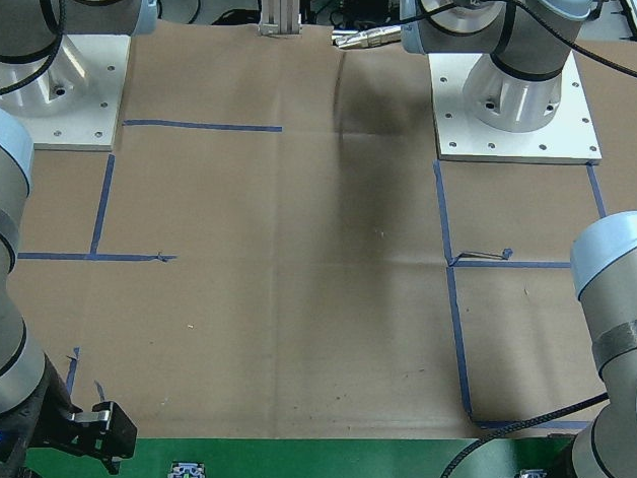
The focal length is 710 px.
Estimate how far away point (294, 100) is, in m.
1.13
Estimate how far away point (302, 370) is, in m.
0.89
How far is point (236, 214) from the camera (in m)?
1.00
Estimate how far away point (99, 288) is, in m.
0.94
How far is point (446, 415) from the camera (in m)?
0.87
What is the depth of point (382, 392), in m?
0.88
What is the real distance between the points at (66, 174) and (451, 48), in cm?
57.8
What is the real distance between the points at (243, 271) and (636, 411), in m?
0.60
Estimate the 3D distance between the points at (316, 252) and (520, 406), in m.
0.34
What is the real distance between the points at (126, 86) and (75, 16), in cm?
18.6
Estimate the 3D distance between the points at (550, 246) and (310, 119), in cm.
41.4
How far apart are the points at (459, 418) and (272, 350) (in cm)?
25.1
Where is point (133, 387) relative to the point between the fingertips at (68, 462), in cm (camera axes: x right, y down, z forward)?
0.7, -5.3, 19.7
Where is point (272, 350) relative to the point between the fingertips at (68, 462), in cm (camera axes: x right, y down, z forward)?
17.5, -9.6, 23.4
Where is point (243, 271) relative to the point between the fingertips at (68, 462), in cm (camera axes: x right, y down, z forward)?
13.3, -20.1, 28.4
